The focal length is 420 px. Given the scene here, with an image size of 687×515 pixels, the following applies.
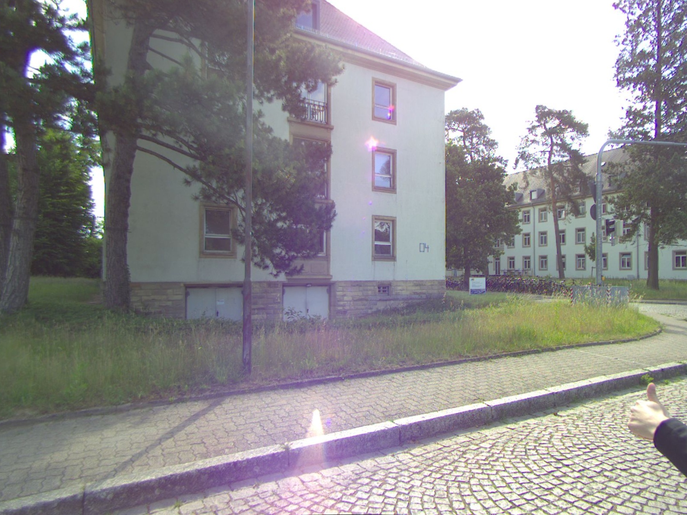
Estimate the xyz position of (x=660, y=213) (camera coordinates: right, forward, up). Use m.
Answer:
(18.92, 24.69, 2.53)

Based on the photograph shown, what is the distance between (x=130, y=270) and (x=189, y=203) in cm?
338

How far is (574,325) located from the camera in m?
9.26

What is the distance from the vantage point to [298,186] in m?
10.3

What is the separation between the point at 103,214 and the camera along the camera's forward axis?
12.7 m

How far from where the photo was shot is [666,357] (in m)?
6.97

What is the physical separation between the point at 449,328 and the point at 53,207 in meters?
45.4

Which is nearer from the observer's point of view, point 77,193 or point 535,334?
point 535,334

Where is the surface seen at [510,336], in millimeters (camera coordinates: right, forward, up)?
(3128, 7831, -1426)

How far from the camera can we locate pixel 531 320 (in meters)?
9.04

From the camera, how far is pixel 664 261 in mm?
48723

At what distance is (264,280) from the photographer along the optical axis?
18.9m

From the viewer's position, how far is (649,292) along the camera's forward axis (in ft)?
82.7

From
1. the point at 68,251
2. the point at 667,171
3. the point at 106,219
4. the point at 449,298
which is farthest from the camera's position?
the point at 68,251

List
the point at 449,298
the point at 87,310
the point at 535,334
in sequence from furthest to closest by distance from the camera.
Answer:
the point at 449,298 > the point at 87,310 > the point at 535,334

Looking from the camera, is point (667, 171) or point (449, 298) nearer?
point (449, 298)

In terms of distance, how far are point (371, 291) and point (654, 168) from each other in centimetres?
1882

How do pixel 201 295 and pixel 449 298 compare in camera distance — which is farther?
pixel 449 298

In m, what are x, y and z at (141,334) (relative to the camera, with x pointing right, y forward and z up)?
(-3.60, 7.65, -1.32)

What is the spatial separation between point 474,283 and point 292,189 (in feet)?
57.8

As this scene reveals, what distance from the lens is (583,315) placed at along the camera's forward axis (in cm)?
983

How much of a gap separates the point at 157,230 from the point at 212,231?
2140mm

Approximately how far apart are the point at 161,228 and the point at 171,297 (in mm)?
2693
